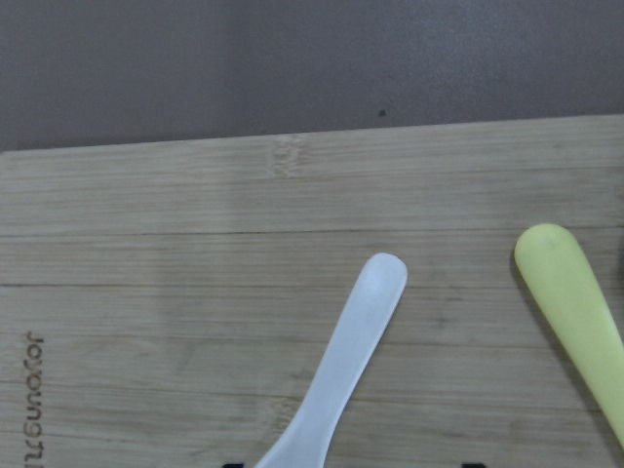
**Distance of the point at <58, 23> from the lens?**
22.0 centimeters

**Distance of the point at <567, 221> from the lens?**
16.9 centimeters

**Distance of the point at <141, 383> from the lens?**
19.8 centimeters

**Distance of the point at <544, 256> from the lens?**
16.2 centimeters

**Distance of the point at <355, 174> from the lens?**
18.5 centimeters

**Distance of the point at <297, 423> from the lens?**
17.8 centimeters

